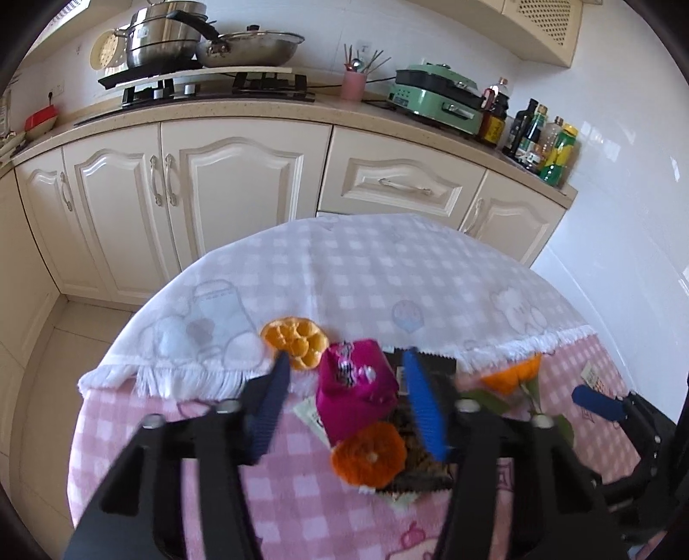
The camera sees the spot at pixel (339, 360) at a depth of 5 inches.
For the spot at pixel (296, 77) versus the spot at pixel (331, 391), closer to the camera is the spot at pixel (331, 391).
Relative to the camera, the spot at pixel (476, 275) sits at a depth of 11 inches.
The picture puts the spot at pixel (202, 348) at a depth of 6 inches.
